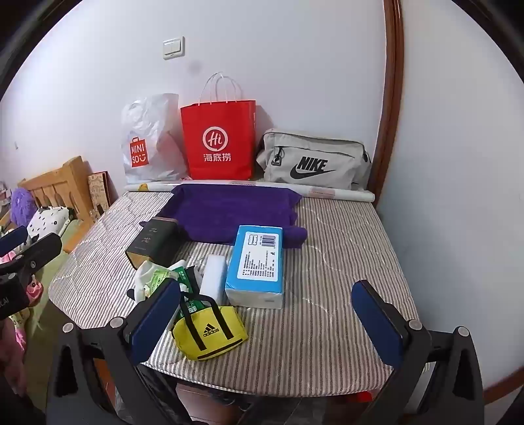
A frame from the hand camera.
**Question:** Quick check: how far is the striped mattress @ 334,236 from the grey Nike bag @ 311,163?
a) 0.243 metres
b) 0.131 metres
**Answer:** a

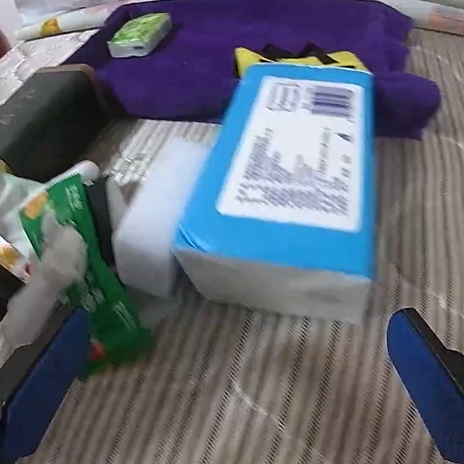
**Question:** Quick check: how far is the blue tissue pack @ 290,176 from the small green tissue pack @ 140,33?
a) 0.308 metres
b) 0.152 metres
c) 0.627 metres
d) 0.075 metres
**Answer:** a

